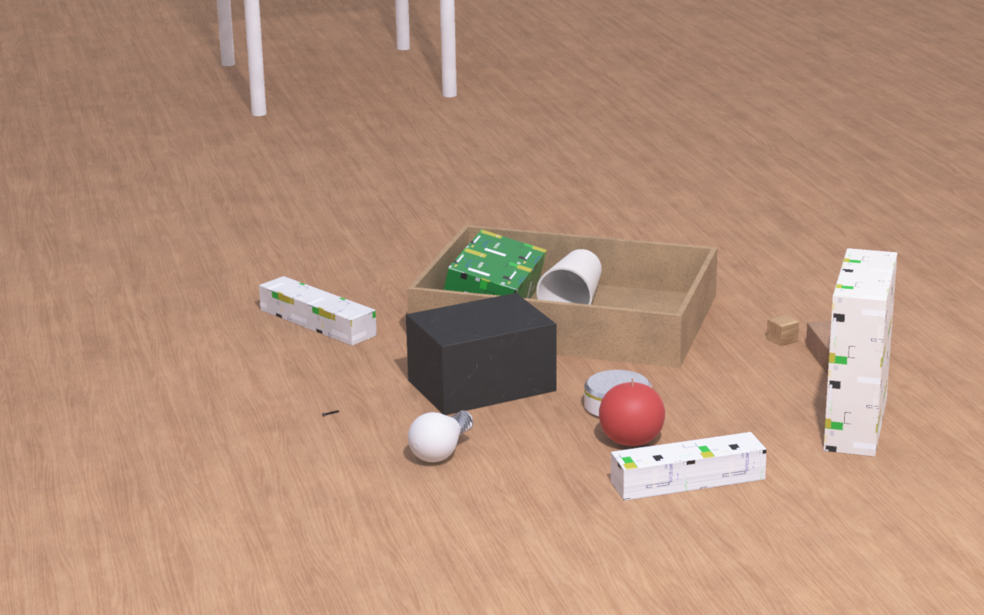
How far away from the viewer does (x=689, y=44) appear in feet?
13.09

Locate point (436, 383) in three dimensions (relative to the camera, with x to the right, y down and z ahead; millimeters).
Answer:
(-70, 96, 2337)

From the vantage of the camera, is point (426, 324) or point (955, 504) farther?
point (426, 324)

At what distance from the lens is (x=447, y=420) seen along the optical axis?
2203 mm

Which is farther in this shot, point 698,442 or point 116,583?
point 698,442

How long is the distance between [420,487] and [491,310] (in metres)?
0.33

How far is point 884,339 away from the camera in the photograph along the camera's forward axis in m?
2.17

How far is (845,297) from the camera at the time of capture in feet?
7.04

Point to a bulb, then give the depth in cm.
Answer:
(437,434), 218.5 cm

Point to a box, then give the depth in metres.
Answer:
(318,310), 2.567 metres

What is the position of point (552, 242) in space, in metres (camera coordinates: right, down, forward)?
(0.089, -0.095, 2.719)

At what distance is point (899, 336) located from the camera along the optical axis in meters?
2.54

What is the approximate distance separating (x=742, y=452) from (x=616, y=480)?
150 millimetres

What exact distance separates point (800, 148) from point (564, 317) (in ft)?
3.26

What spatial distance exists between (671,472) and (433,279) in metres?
0.61

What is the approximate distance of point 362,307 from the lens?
8.402 ft

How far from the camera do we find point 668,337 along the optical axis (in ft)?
8.01

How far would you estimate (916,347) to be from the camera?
8.218 ft

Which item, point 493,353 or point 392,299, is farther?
point 392,299
